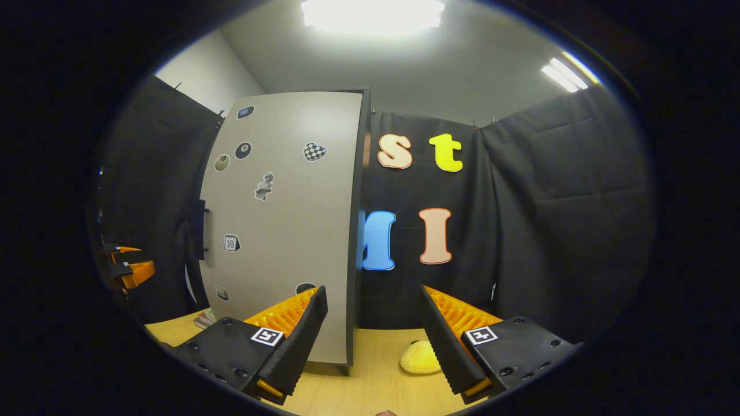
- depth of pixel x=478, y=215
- 76.9 centimetres.
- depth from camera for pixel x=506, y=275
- 59.1 centimetres.
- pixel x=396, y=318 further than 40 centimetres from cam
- Yes.
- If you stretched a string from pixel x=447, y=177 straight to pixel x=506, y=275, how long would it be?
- 59.8 centimetres.
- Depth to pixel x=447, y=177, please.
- 86.0 centimetres.
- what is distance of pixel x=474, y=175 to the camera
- 83.0 centimetres.
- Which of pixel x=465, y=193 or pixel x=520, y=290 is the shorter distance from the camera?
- Pixel x=520, y=290.
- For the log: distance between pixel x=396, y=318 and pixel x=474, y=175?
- 90.9 centimetres.
